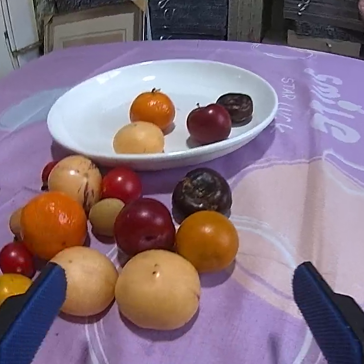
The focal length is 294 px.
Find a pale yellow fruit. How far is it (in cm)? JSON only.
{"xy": [138, 138], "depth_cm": 24.5}
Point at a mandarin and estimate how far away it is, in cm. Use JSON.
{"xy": [152, 109], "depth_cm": 28.0}
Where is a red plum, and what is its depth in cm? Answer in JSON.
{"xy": [208, 123], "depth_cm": 25.4}
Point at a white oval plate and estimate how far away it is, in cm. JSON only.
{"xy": [88, 116], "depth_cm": 34.6}
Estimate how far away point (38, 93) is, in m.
0.481
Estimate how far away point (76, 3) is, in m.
1.409
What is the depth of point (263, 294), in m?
0.164
